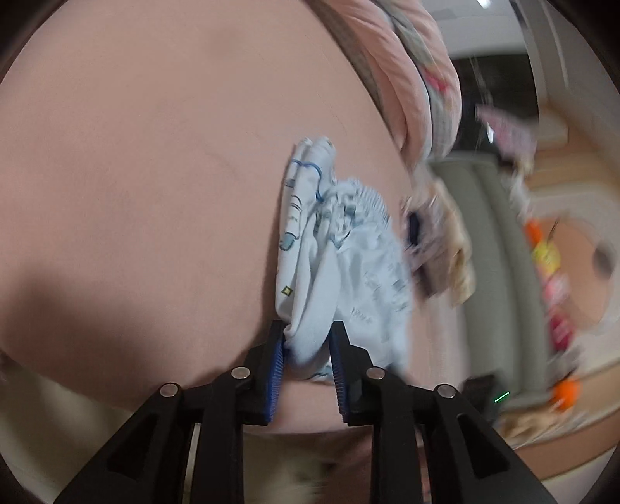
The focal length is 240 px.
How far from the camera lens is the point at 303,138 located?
21.4 centimetres

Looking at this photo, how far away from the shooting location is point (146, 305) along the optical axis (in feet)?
0.276

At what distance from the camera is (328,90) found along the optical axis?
1.021ft

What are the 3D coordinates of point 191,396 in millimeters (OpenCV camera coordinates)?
(-40, 46, 66)

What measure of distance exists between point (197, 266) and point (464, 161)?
5.979 feet

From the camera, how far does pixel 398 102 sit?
61.1 centimetres

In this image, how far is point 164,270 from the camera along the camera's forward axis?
94 mm

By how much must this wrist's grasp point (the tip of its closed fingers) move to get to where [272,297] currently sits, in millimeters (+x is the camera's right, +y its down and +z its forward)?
(-22, -13, 15)

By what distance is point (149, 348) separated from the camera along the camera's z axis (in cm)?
8.1

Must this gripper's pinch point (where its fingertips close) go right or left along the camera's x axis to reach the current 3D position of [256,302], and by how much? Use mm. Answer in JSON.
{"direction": "left", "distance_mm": 30}

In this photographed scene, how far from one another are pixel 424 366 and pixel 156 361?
0.586 meters

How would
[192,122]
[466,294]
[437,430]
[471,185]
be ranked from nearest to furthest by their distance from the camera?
[437,430], [192,122], [466,294], [471,185]

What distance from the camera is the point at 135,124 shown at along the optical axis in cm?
8.4

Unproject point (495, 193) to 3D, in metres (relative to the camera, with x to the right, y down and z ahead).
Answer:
(1.183, -0.441, 1.124)

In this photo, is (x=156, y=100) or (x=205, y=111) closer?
(x=156, y=100)

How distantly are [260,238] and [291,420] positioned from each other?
0.117m

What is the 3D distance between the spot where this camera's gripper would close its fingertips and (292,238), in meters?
0.051

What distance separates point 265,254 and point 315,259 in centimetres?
3.1

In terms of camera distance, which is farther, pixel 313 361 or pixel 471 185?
pixel 471 185

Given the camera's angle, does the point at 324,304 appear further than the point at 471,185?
No

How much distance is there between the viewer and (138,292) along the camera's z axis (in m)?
0.082

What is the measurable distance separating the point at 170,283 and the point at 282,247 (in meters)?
0.067

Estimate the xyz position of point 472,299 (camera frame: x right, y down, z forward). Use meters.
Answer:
(0.784, 0.174, 0.936)

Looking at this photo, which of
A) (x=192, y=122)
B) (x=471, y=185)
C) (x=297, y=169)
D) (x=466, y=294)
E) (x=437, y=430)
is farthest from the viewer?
(x=471, y=185)

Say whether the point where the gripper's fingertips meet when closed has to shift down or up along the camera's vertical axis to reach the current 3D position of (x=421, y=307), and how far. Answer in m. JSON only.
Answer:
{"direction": "down", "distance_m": 0.075}

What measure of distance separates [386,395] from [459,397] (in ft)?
0.090

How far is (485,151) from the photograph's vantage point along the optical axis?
65.40 inches
